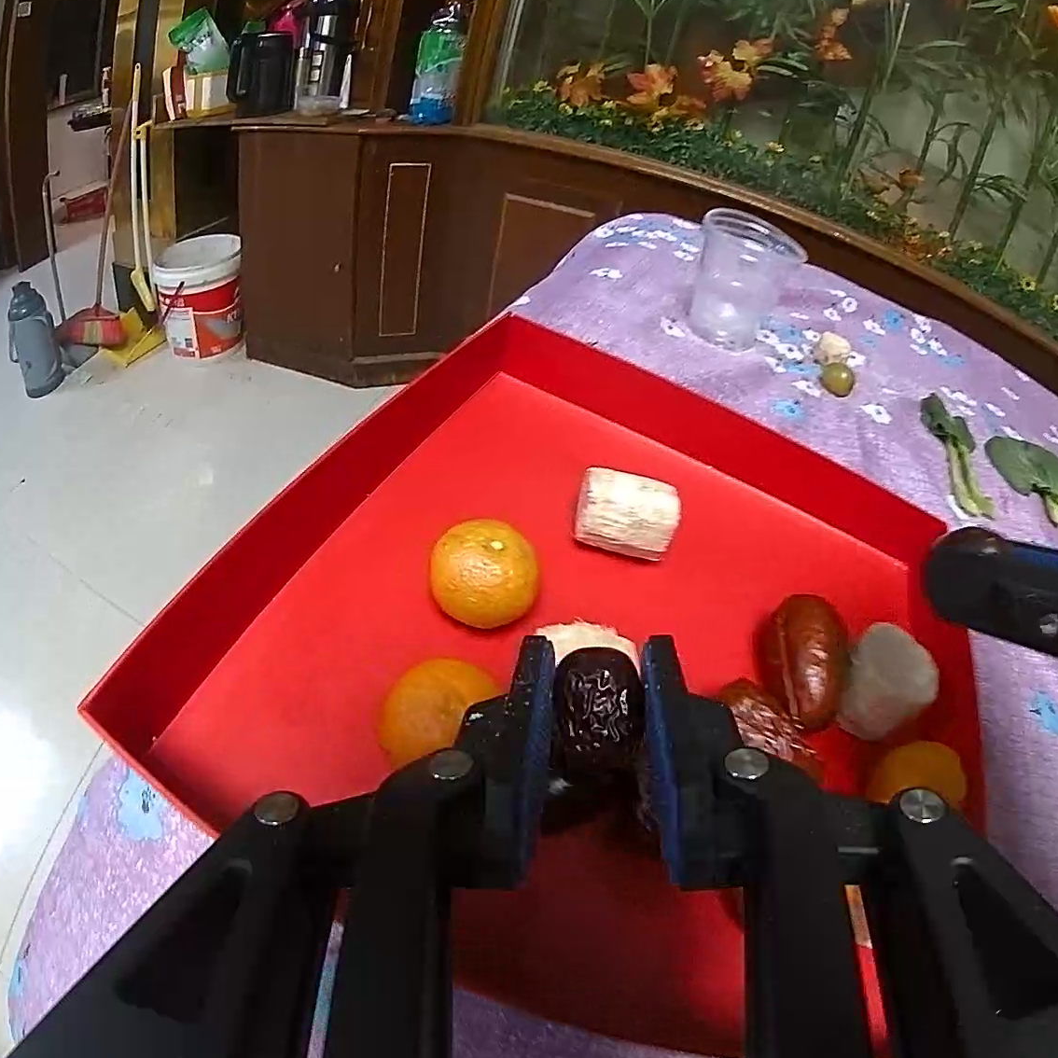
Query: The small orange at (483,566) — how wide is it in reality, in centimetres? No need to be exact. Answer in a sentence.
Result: The width across the small orange at (483,566) works out to 3 centimetres.
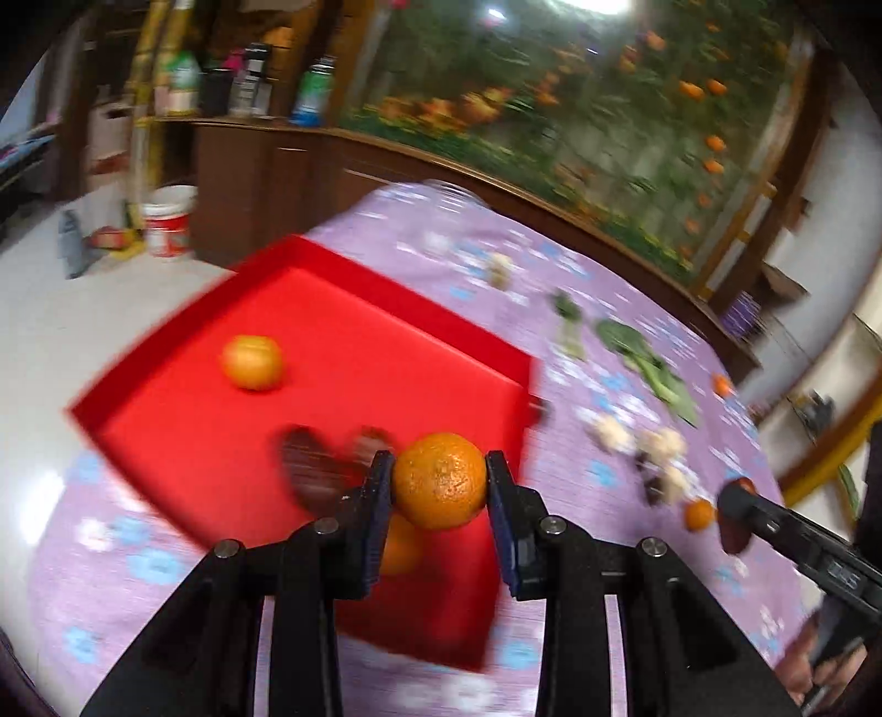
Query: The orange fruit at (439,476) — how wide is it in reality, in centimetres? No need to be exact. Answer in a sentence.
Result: The width across the orange fruit at (439,476) works out to 3 centimetres.
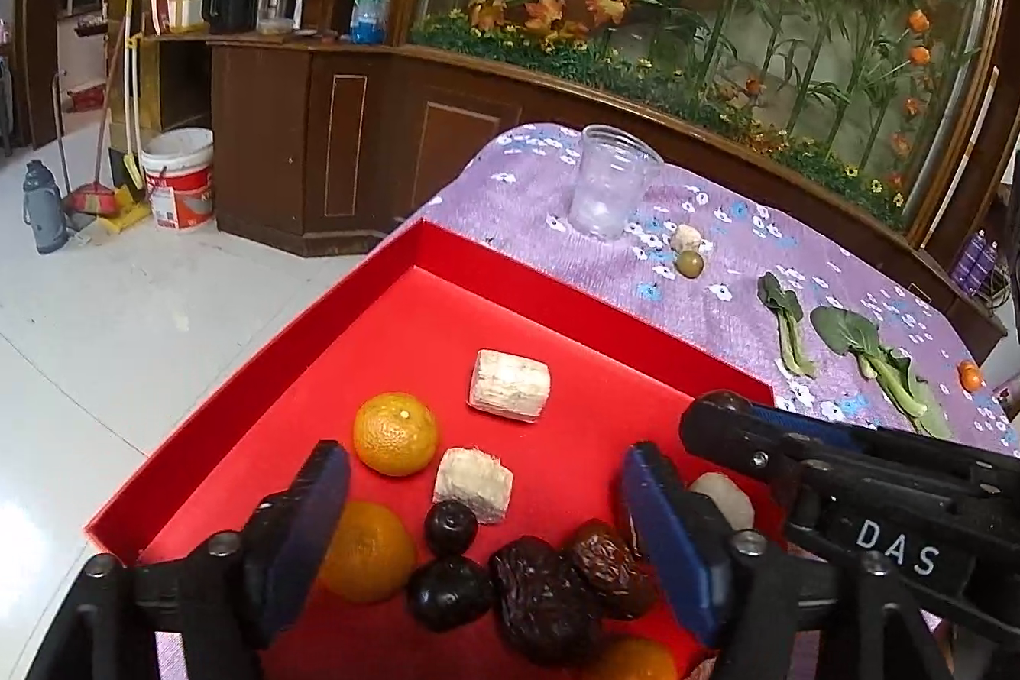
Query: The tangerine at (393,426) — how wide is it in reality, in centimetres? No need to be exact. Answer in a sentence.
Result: The width across the tangerine at (393,426) works out to 3 centimetres.
